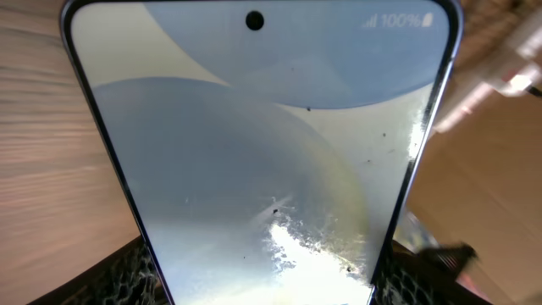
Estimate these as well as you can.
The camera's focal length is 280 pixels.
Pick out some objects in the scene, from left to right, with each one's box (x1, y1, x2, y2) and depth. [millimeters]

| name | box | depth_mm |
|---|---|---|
| cardboard box | [407, 93, 542, 305] | 771 |
| white plastic object | [433, 8, 542, 133] | 373 |

